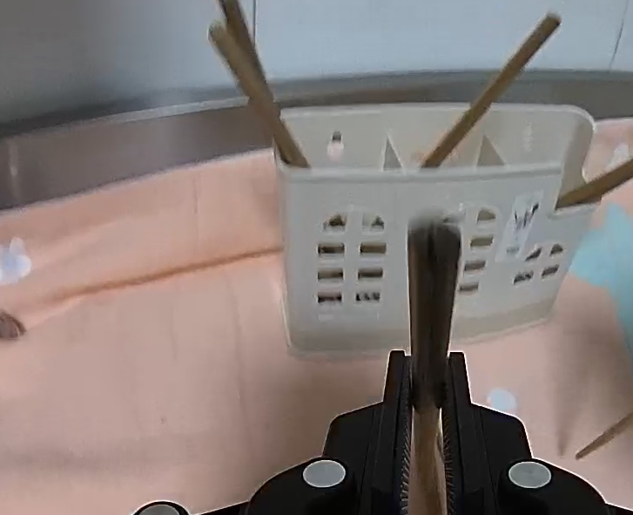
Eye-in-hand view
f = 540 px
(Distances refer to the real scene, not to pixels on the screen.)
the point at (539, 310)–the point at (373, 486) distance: 312 mm
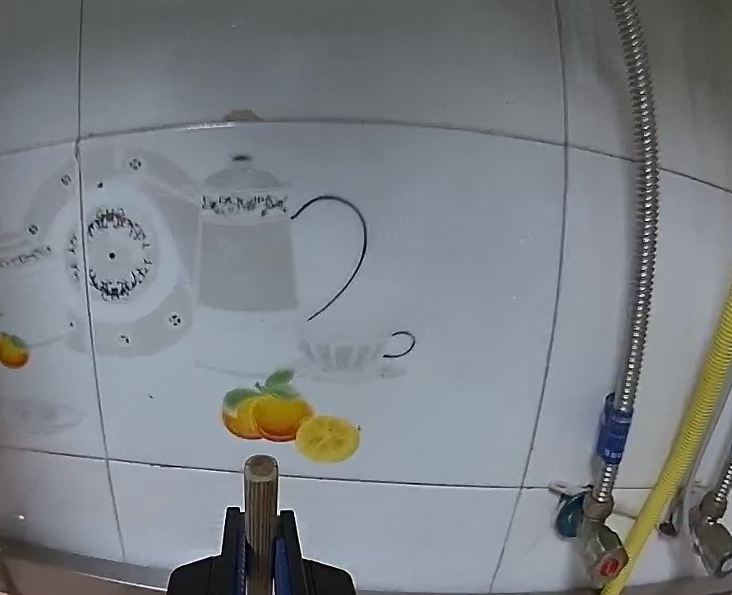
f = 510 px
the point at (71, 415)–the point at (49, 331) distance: 71 mm
